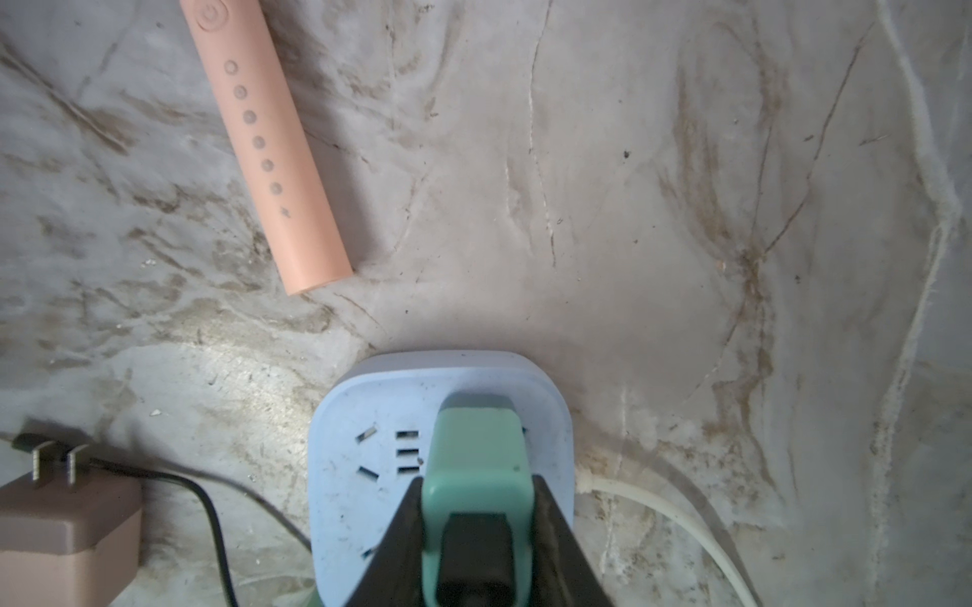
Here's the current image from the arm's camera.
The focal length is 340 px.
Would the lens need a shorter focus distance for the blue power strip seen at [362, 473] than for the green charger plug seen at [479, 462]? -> No.
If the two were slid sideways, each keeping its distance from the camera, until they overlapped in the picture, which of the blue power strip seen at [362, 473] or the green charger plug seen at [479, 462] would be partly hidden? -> The blue power strip.
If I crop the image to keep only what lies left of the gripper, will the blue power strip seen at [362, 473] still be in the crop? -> Yes.
